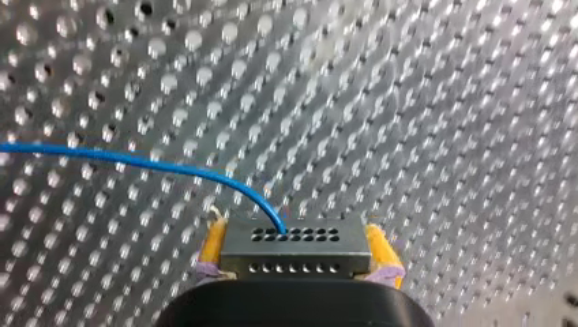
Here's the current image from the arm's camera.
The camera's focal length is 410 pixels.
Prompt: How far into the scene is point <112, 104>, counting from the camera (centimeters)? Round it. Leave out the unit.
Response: 23

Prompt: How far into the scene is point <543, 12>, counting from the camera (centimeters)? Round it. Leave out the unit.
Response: 25

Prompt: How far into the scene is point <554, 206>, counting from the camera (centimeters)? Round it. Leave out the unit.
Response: 31

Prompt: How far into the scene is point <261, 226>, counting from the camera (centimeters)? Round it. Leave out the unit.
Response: 13

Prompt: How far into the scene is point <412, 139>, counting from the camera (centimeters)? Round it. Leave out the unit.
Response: 27

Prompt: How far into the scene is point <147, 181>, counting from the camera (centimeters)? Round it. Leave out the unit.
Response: 25

